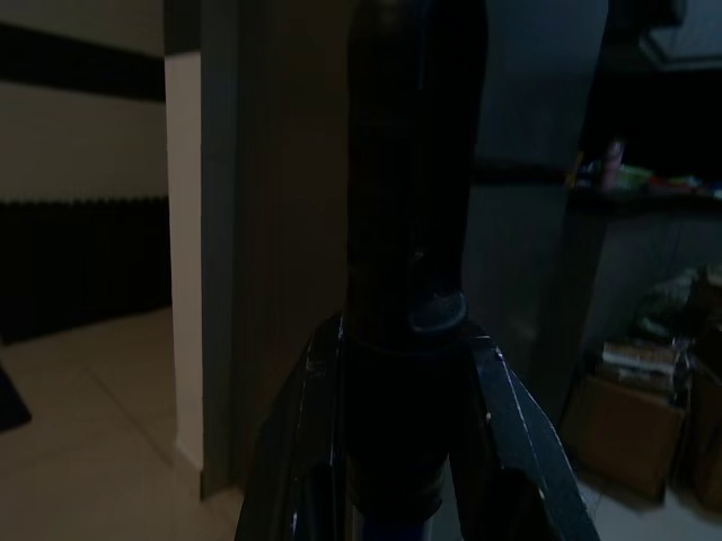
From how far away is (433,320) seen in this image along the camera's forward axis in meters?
0.07

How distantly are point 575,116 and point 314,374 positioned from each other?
1082 mm

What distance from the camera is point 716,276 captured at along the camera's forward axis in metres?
1.60

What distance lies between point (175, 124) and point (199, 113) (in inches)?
3.86

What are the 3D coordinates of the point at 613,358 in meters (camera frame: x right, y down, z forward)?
(0.762, 0.267, 1.340)

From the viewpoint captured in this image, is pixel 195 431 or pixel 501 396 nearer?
pixel 501 396

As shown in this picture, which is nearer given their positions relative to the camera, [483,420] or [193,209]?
[483,420]

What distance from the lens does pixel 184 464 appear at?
1145 millimetres

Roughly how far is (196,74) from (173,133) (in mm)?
147

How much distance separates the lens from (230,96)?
93.2cm

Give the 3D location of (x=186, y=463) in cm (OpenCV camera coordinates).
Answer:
(-45.4, 49.7, 113.3)

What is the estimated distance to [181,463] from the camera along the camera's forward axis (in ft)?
3.82

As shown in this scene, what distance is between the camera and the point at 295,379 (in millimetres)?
78

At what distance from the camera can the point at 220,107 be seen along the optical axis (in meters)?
0.93

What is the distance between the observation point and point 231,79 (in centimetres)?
92.6

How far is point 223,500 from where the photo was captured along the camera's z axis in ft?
3.62

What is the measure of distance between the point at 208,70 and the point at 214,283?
447 mm

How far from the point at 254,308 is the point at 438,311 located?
94.2 centimetres

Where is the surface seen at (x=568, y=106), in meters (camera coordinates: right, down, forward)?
(0.436, -0.351, 0.935)

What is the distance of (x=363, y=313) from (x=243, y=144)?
0.95 m

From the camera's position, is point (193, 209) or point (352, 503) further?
point (193, 209)
